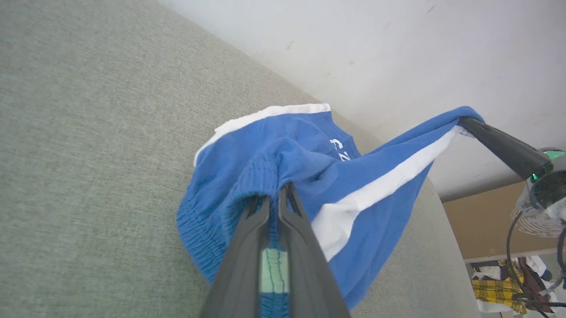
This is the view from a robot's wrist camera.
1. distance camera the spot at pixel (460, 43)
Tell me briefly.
Around 40.1cm.
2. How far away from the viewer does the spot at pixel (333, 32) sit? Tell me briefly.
The camera is 39.3cm from the spot at pixel (333, 32).
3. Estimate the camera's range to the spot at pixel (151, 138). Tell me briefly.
The spot at pixel (151, 138) sits about 15.7cm away.
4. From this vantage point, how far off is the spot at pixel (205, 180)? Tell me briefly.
That's 14.6cm.
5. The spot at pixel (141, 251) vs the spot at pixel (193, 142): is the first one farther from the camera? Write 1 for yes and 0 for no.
0
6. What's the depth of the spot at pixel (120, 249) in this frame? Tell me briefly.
That's 11.7cm.
